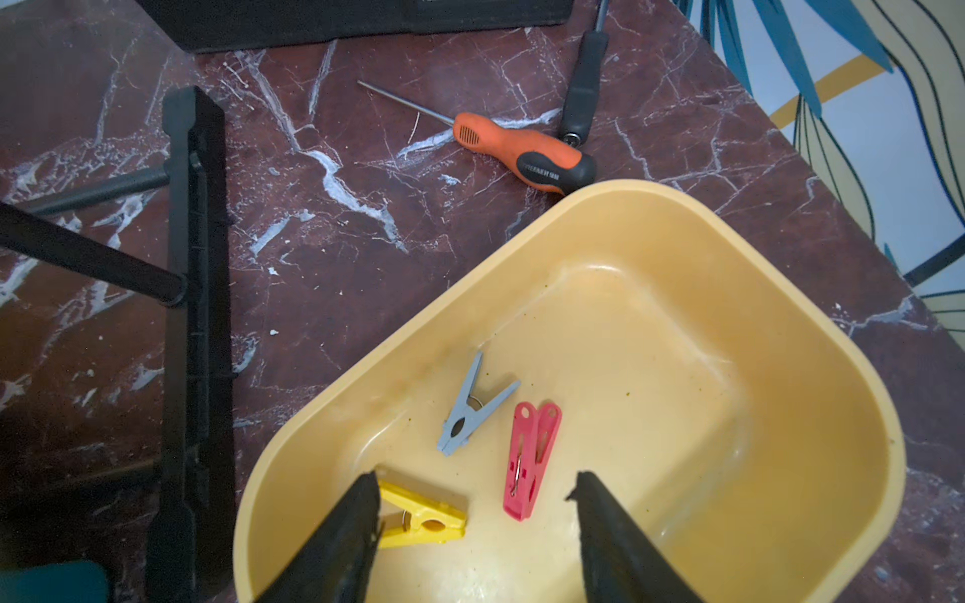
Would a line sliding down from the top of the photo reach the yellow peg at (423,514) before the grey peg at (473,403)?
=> no
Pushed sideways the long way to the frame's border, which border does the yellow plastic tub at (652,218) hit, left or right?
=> left
